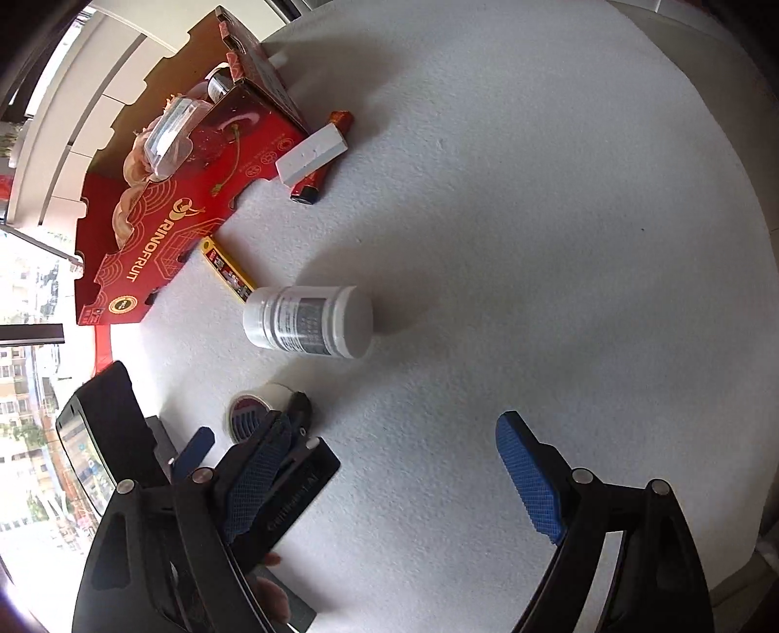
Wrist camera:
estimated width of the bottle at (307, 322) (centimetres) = 3.7
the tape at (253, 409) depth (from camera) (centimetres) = 17.1
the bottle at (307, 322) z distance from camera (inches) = 5.8
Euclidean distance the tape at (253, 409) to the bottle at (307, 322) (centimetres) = 7.4
